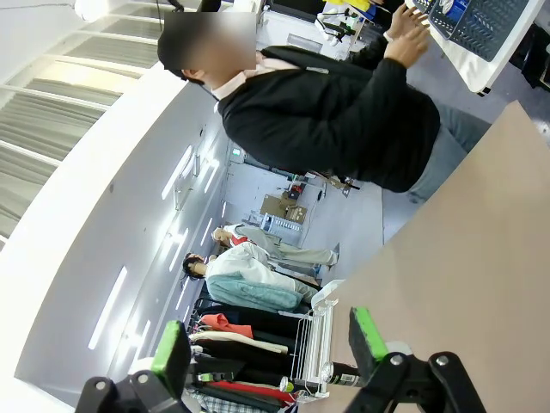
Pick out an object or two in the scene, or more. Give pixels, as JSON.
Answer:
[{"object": "dispenser", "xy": [314, 341]}]

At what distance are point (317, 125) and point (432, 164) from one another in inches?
14.31

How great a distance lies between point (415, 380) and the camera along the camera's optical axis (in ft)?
0.284

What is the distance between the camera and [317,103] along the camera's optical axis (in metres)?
0.700

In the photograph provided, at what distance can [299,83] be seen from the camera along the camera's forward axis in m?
0.704

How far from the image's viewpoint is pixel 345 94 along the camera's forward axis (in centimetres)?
69.8

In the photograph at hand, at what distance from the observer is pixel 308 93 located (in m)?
0.697

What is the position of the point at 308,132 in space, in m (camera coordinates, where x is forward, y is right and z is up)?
(0.697, 0.088, 0.193)

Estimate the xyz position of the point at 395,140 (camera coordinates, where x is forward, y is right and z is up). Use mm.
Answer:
(765, 330, 198)

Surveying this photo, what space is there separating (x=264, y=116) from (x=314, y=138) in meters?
0.130

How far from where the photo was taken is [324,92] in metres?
0.699

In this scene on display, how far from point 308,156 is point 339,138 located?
0.274ft

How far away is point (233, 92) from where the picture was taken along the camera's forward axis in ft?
2.386

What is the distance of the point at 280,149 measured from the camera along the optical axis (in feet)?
2.385
